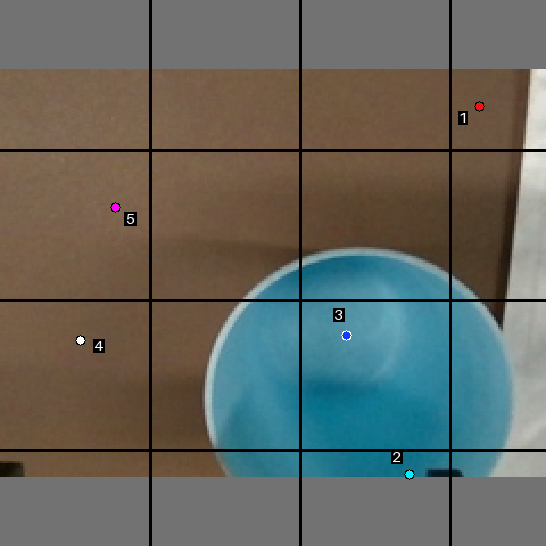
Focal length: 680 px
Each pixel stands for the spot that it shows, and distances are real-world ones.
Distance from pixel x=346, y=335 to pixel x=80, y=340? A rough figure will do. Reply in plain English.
They're about 10 cm apart.
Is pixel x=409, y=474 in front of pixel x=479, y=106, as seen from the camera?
Yep
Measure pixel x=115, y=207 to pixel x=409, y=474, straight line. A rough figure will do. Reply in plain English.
Around 13 cm.
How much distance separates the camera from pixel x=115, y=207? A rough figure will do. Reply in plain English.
Looks like 24 cm.
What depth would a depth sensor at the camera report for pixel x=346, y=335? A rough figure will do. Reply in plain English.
I'd estimate 25 cm.
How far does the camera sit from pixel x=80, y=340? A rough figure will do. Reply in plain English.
25 cm.
